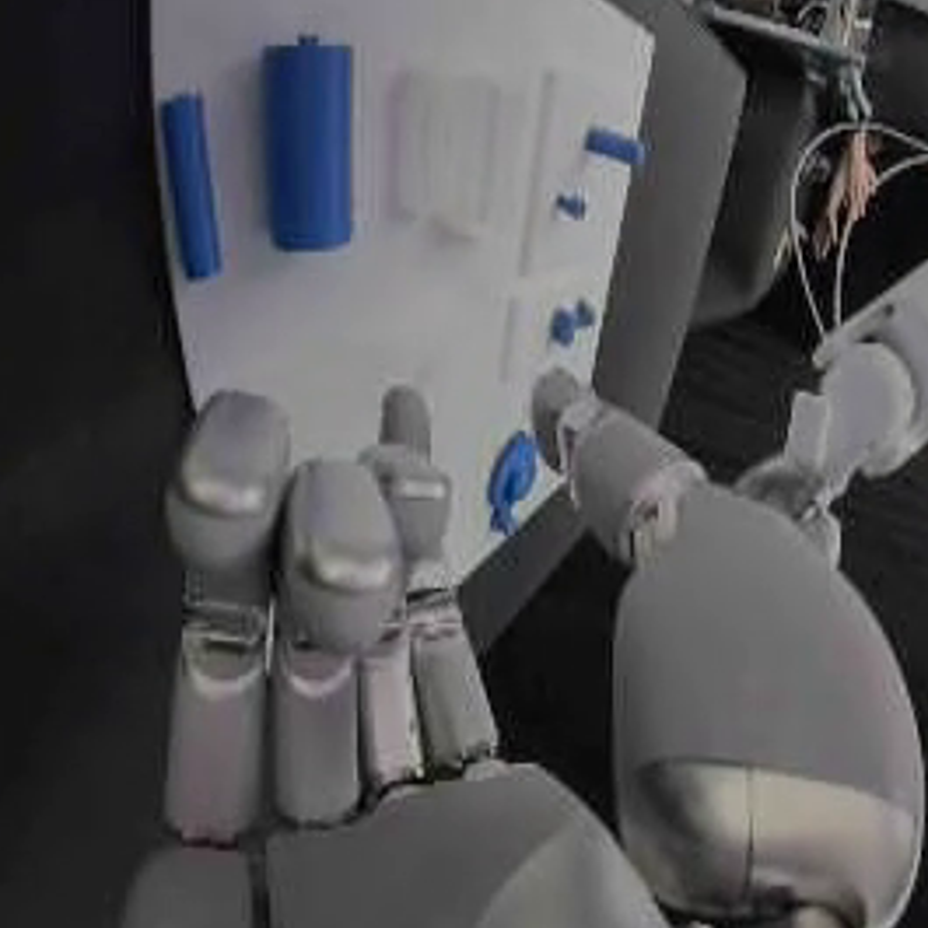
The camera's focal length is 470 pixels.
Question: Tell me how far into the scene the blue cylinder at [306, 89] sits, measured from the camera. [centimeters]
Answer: I'd estimate 12.2 centimeters.

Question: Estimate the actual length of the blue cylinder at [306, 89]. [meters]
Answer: Somewhere around 0.059 meters.

